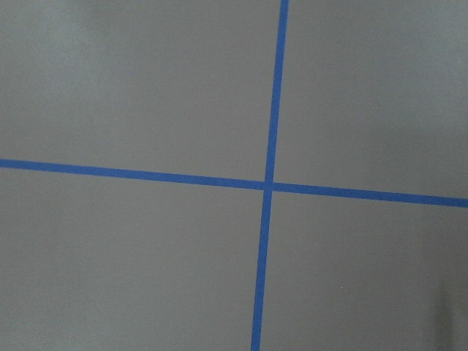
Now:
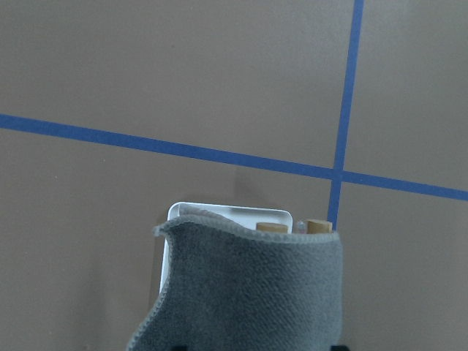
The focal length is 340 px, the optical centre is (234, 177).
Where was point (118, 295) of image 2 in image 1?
[461, 309]
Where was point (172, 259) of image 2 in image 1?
out of view
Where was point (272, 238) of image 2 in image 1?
out of view
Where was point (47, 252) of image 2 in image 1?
[413, 279]
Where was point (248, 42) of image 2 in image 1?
out of view
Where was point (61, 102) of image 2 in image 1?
[410, 180]
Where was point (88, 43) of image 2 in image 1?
[421, 141]
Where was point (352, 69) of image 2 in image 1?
out of view
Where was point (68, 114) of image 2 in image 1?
[415, 188]
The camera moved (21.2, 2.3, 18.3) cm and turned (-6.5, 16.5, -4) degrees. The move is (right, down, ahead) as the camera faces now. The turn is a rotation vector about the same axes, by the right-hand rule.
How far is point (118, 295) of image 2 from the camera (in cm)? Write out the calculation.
In image 1: (461, 309)
Lens distortion: small
Without the rotation = (461, 309) rotated by (6.5, -16.5, 4) degrees = (328, 263)
Parallax in x = 328 - 118 = 210 px
Pixels from centre = 328 - 234 = 94 px
Depth = (focal length * move right - pixels from centre * move ahead) / parallax = (340 * 21.2 - 94 * 18.3) / 210 = (7208 - 1720.2) / 210 = 5487.8 / 210 = 26.1 cm
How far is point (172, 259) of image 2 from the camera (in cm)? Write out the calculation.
In image 1: out of view, so can't triangulate
Depth: about 19.9 cm
